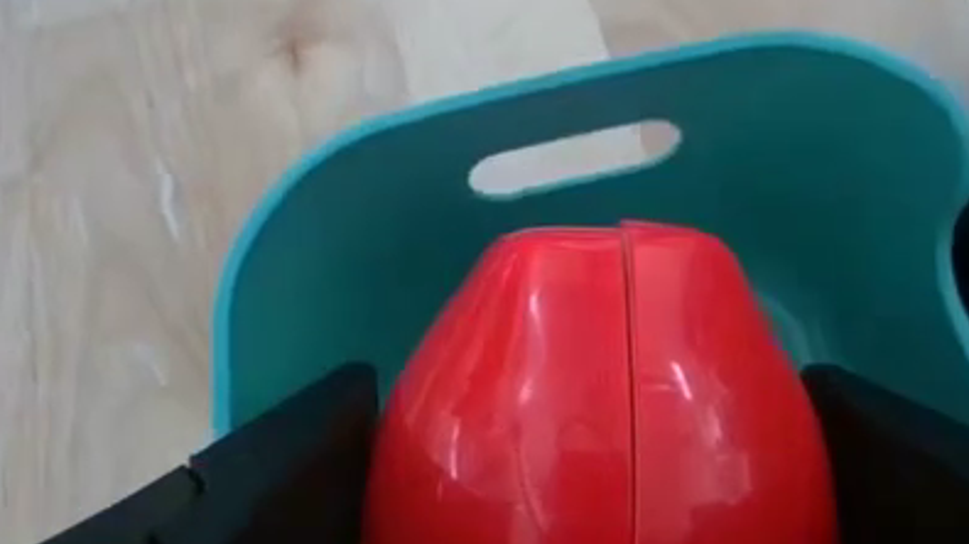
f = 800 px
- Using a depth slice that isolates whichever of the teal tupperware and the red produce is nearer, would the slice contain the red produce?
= yes
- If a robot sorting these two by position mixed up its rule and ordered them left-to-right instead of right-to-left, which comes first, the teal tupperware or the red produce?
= the teal tupperware
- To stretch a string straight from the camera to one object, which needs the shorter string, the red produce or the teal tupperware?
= the red produce
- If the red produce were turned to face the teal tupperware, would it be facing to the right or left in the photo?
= left
